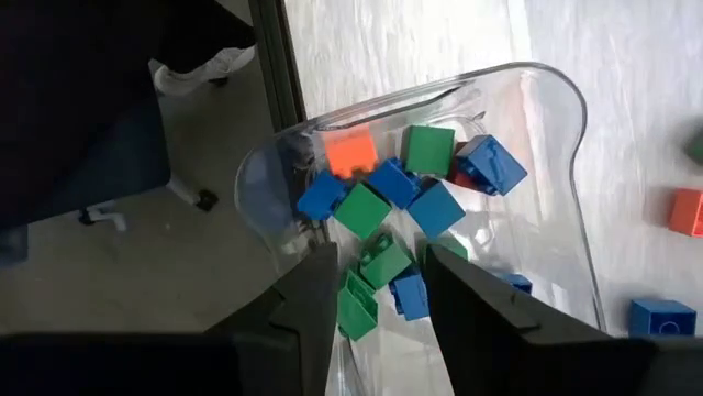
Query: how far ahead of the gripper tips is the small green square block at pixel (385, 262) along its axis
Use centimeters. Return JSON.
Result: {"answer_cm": 11.2}
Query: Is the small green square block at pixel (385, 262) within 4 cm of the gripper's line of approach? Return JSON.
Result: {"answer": false}
